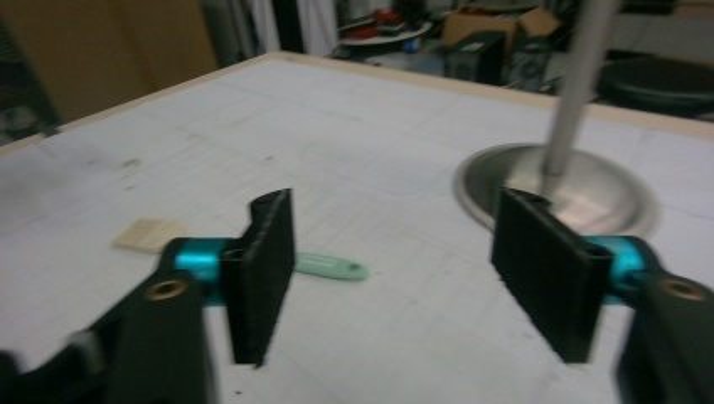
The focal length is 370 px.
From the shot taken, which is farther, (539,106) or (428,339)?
(539,106)

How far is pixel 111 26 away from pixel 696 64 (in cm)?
212.2

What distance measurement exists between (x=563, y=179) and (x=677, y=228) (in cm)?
7.7

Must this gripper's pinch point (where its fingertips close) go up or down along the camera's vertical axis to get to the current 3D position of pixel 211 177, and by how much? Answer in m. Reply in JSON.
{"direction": "up", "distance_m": 0.030}

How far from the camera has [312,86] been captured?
1.765ft

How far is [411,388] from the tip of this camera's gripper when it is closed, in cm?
11.0

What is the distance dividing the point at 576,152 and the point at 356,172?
0.198 m

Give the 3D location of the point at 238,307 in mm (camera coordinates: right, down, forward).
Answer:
(-23, 21, 71)

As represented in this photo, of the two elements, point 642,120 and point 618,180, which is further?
point 642,120

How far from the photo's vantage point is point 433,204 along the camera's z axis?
293 millimetres

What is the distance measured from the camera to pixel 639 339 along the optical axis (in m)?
0.060

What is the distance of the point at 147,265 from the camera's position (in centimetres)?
26.6

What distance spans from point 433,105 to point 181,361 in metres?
0.439

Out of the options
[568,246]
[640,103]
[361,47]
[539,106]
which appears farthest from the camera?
[361,47]

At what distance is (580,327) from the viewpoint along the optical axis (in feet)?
0.231

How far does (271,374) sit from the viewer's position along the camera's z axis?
19.1 cm

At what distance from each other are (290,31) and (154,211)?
133.9 cm

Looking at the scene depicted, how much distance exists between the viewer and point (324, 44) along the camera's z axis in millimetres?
2575

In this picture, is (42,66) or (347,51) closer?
(42,66)

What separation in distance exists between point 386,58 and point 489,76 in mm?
1239

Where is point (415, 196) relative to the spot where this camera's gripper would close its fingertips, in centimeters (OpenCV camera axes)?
(4.0, -1.1, 19.2)

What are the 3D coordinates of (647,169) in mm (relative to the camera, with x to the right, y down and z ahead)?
(245, -27, 306)

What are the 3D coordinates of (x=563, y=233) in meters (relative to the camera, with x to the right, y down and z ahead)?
(0.043, 0.007, 0.075)

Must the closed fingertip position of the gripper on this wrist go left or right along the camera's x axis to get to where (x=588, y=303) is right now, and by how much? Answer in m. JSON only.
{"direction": "right", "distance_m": 0.035}

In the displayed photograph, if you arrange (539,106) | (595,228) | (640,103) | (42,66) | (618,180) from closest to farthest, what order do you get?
(595,228)
(618,180)
(539,106)
(640,103)
(42,66)

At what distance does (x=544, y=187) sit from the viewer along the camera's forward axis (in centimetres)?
28.4

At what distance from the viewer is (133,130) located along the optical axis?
46.6cm
